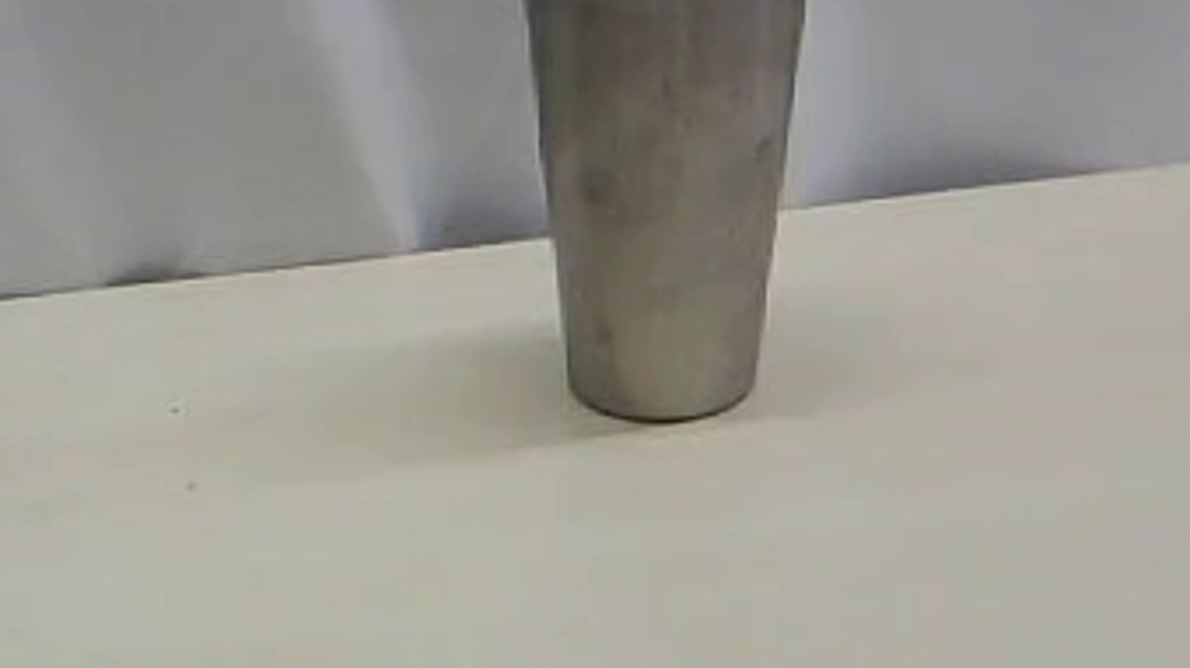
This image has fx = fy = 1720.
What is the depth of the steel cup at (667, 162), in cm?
50.5
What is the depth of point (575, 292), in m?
0.541
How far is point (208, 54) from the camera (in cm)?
64.3
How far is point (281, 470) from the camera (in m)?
0.549
